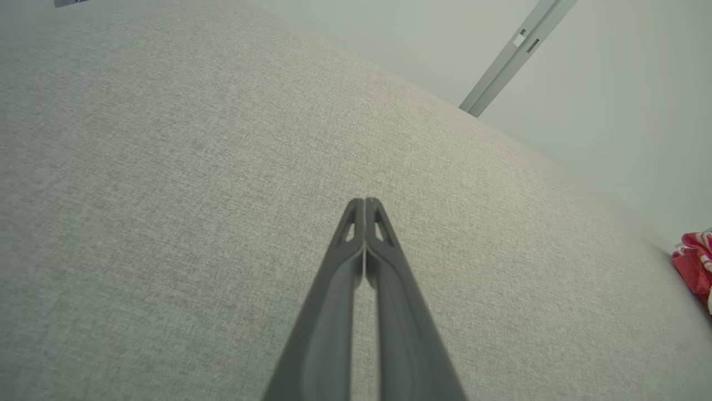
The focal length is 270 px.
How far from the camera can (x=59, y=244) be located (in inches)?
4.53

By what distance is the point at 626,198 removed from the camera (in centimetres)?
92.0

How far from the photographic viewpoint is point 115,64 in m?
0.187

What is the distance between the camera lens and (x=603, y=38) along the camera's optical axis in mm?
580

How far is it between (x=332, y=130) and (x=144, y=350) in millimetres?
186

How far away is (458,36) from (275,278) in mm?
690

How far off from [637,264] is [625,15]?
55.5 cm

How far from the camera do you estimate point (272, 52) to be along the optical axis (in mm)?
279

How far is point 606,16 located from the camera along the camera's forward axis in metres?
0.548

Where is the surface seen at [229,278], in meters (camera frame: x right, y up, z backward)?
(-0.063, -0.042, -0.137)

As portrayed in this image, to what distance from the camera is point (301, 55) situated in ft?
0.980

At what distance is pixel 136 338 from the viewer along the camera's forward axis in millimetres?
111

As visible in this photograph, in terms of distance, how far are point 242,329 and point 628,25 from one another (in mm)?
884

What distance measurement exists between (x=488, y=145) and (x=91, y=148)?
37.8 cm

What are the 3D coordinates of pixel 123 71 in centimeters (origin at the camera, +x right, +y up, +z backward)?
(-16.2, 8.6, -18.5)

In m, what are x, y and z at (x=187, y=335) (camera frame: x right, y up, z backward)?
(-0.074, -0.063, -0.119)

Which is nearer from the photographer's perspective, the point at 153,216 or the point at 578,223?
the point at 153,216

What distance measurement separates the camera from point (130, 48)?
7.94 inches

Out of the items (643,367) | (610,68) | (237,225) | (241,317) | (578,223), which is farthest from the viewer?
(610,68)

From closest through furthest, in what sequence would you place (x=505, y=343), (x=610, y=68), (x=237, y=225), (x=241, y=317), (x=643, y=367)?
(x=241, y=317) → (x=237, y=225) → (x=505, y=343) → (x=643, y=367) → (x=610, y=68)

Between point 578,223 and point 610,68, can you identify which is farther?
point 610,68

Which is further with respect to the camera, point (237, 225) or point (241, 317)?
point (237, 225)

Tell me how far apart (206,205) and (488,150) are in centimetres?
31.6
